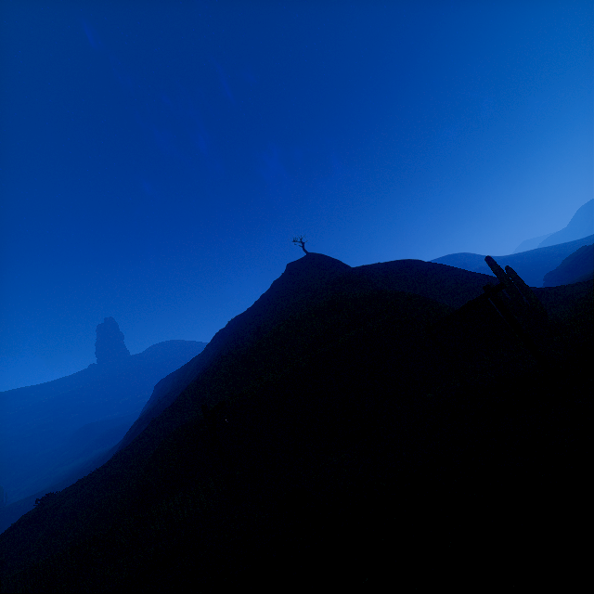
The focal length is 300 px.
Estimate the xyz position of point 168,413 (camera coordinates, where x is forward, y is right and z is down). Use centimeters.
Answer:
(2611, -1130, 1024)

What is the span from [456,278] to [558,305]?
1145 cm

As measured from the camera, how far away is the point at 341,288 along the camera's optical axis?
26.1 m

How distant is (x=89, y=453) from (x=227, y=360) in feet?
270

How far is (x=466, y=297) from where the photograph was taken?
90.5ft

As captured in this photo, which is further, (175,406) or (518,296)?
(175,406)

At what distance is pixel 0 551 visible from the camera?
18.6 m

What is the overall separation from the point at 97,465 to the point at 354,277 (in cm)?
6445

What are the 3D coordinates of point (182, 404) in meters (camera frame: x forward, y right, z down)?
(26.08, -10.06, 9.41)

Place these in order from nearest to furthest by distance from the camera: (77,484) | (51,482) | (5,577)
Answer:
(5,577) → (77,484) → (51,482)

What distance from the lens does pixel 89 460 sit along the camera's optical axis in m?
69.0

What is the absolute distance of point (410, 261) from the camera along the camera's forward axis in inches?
1375

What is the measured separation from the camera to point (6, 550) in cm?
1848

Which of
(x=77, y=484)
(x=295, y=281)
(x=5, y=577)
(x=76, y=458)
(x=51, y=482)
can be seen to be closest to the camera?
(x=5, y=577)

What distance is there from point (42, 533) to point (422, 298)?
1086 inches

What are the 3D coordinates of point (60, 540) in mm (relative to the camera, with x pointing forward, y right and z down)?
(17703, -14080, 14522)

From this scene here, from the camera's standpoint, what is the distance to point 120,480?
20.9m

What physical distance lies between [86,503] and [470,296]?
34522 mm

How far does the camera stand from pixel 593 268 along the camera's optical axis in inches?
2459

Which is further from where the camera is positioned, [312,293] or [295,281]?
[295,281]

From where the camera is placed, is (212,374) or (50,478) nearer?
(212,374)

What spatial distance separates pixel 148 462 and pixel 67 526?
869 cm

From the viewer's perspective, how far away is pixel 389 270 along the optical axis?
112 ft
